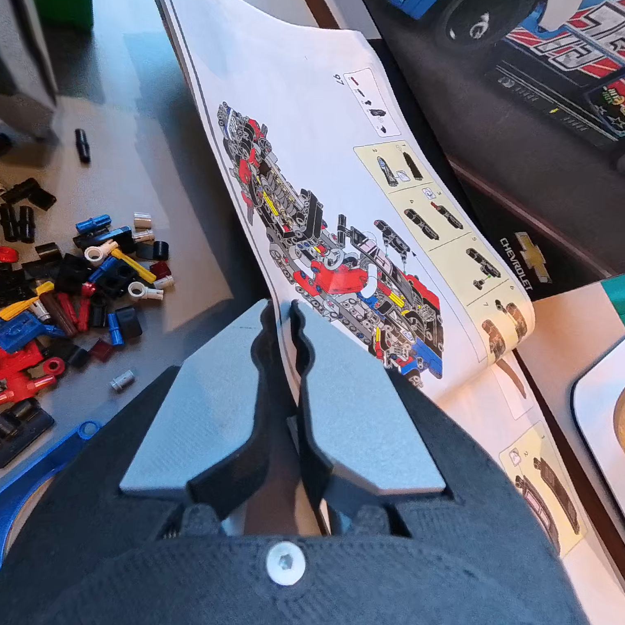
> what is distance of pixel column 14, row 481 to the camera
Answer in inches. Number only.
4.1
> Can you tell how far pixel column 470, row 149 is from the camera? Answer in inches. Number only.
11.1
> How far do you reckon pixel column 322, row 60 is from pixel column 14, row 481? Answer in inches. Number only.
12.0
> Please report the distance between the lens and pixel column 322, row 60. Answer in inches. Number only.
10.0
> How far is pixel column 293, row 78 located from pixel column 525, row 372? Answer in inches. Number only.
10.6
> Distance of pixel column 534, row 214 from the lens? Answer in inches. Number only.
10.3
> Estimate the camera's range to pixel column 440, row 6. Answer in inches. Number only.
10.5
